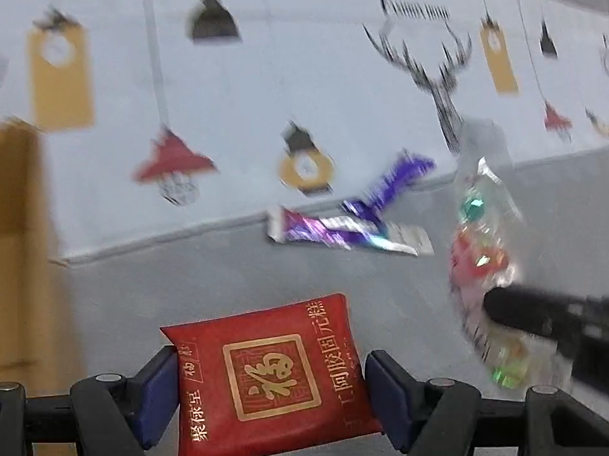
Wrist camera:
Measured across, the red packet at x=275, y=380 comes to 56 mm.
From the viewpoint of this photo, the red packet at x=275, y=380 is 135 mm away.
